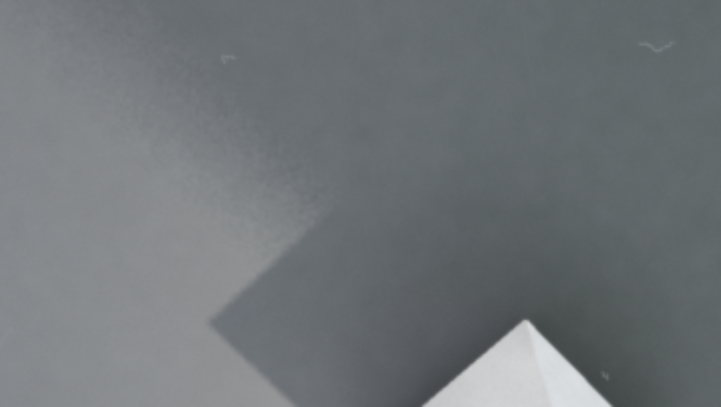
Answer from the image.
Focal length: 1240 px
In three-dimensional space, how far apart are pixel (676, 196) and pixel (64, 206) in centimetres? No need to be exact. Write numbers in words.
Answer: twelve centimetres
distance from camera to pixel (390, 376) in centimetres? No need to be exact. Write numbers in words.
Answer: twenty-five centimetres
How far off is pixel (64, 206) from whoever took this picture in centimetres? No need to be exact. Write numbers in words.
Answer: twenty-four centimetres
Give me the depth of pixel (83, 301). Report lengths in centimetres. No need to be exact. Write numbers in words.
Answer: twenty-five centimetres
